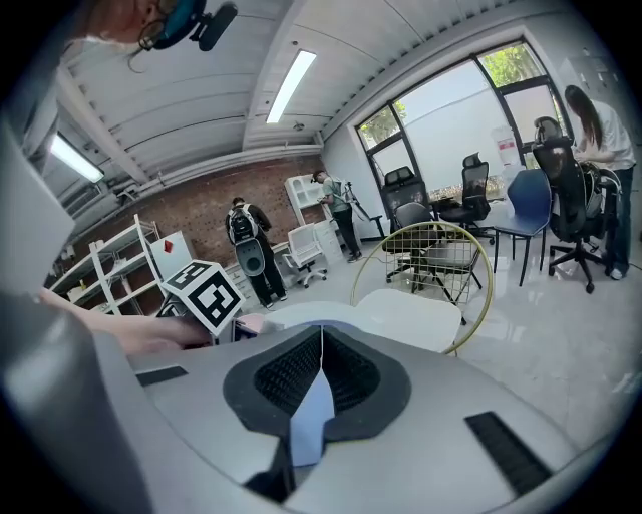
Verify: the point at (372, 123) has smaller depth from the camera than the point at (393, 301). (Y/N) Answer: N
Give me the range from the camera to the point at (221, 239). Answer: Along the camera's viewing axis, the point at (221, 239) is 2.44 m out.
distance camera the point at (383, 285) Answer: The point at (383, 285) appears at a camera distance of 1.59 m.
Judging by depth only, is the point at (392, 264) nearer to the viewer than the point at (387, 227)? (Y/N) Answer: Y
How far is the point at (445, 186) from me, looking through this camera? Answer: The camera sees the point at (445, 186) at a depth of 1.98 m.
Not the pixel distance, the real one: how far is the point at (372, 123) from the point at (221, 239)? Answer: Between the point at (372, 123) and the point at (221, 239), the distance is 3.67 m.
